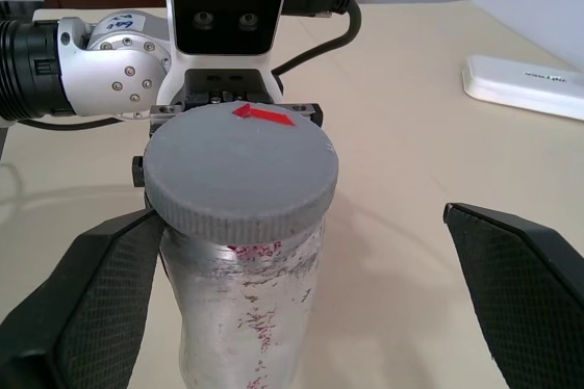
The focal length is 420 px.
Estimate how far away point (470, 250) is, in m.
0.09
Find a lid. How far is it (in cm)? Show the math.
Location: (238, 172)
Endpoints: (144, 173), (336, 173)
Span in pixels = 336 - 144 = 192 px
Actual span ≈ 4.2 cm
Depth = focal length · actual span / span in pixels = 420 · 4.2 / 192 = 9.2 cm
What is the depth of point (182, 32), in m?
0.16
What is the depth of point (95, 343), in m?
0.06
